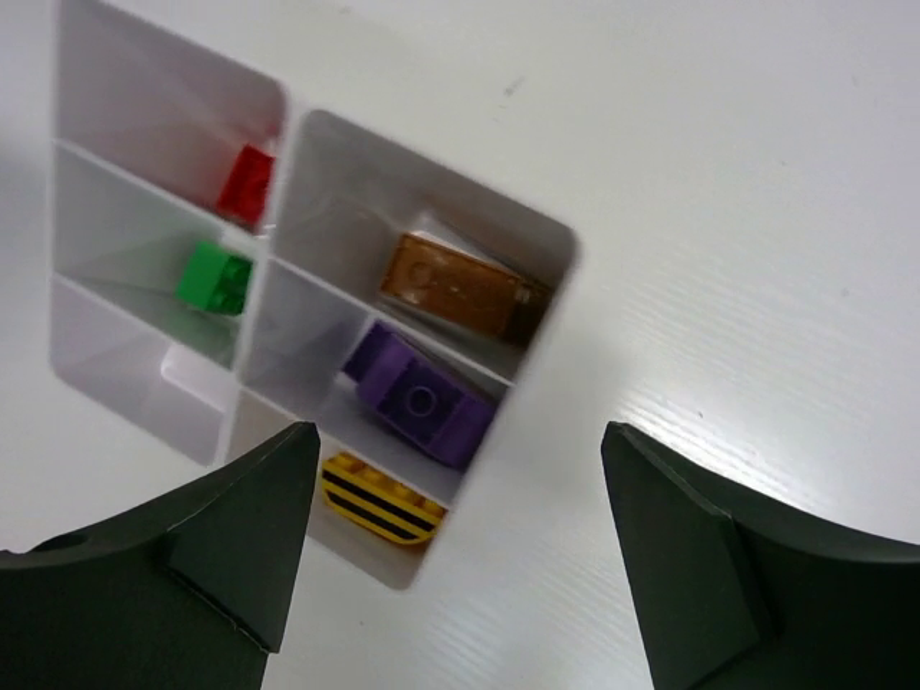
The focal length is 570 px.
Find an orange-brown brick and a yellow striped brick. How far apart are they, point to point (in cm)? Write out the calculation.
Orange-brown brick: at (452, 283), depth ≈ 26.7 cm
Yellow striped brick: at (377, 496), depth ≈ 26.0 cm
Gap across the image ≈ 10.4 cm
Depth gap = 26.7 − 26.0 = 0.7 cm
Total distance = √(gap across the image² + depth gap²) = √(10.4² + 0.7²) = 10.4 cm
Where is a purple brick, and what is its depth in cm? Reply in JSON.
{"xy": [421, 396], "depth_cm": 24.6}
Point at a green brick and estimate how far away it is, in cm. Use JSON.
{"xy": [213, 276], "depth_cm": 27.7}
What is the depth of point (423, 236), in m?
0.289
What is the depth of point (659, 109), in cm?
28.1
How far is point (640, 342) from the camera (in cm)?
27.8
